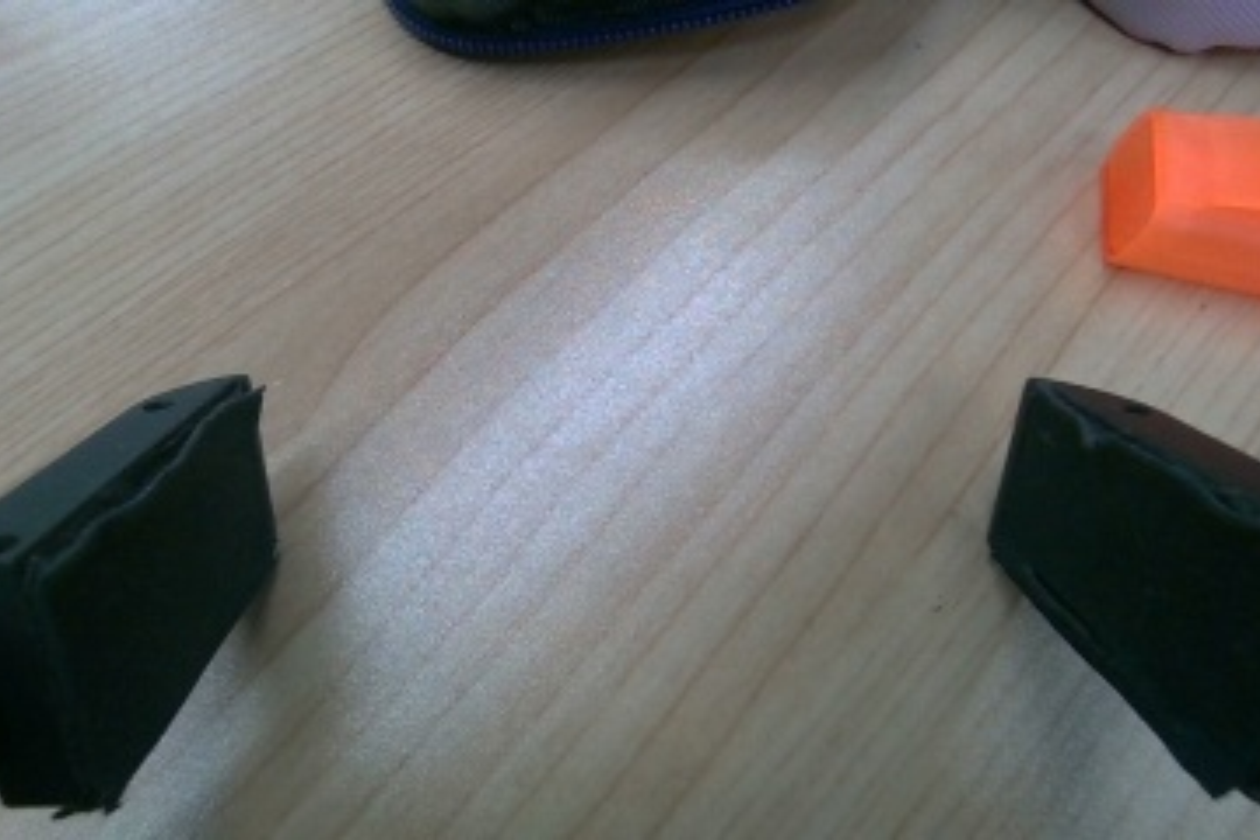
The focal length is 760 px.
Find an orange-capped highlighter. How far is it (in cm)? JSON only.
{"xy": [1216, 180], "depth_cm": 10.4}
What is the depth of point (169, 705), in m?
0.069
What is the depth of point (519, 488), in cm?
10.0
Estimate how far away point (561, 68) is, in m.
0.129
